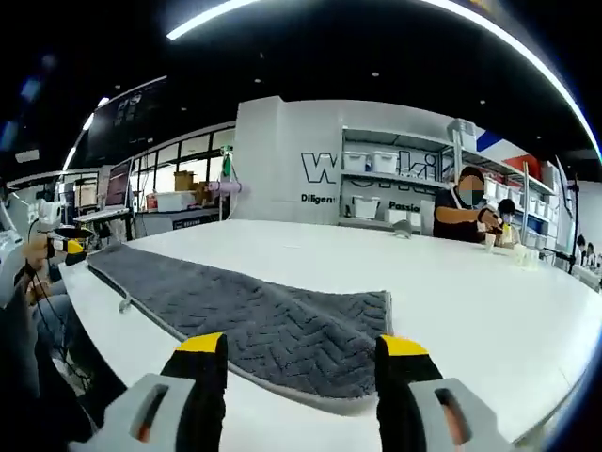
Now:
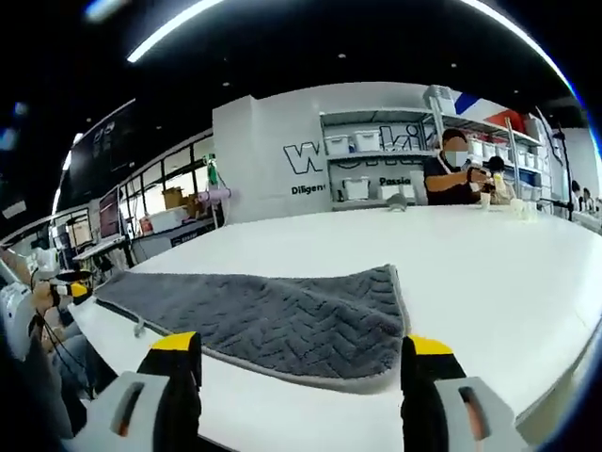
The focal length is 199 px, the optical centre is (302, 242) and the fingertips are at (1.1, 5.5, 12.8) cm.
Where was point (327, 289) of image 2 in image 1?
[320, 304]
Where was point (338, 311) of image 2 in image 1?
[326, 328]
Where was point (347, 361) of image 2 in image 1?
[327, 379]
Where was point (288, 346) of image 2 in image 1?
[271, 353]
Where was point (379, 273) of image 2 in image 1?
[374, 298]
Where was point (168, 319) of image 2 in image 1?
[156, 302]
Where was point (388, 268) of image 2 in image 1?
[383, 295]
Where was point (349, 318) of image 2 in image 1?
[336, 337]
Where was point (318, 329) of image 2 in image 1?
[304, 342]
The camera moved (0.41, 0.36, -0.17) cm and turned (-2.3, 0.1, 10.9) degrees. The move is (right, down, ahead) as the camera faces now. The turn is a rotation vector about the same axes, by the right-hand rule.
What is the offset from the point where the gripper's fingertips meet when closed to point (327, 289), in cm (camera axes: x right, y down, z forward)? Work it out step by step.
Match in image 1: (320, 304)
Lens distortion: small
Without the rotation = (320, 304) rotated by (2.3, -0.1, -10.9) degrees = (330, 291)
Parallax in x = 330 - 327 = 3 px, too small to triangulate
Depth ≈ 27.1 cm
Right of the camera ≈ 3.5 cm
Down from the camera ≈ 6.6 cm
From the fingertips = (right, down, depth) - fingertips = (3.5, 6.6, 27.1) - (1.1, 5.5, 12.8) = (2.4, 1.1, 14.3) cm
Between the fingers? no
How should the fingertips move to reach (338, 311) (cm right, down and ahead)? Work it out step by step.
Match in image 1: (326, 328)
Lens distortion: small
Without the rotation = (326, 328) rotated by (2.3, -0.1, -10.9) degrees = (340, 313)
Parallax in x = 340 - 338 = 2 px, too small to triangulate
Depth ≈ 20.3 cm
Right of the camera ≈ 3.8 cm
Down from the camera ≈ 7.4 cm
From the fingertips = (right, down, depth) - fingertips = (3.8, 7.4, 20.3) - (1.1, 5.5, 12.8) = (2.7, 1.9, 7.5) cm
Between the fingers? no
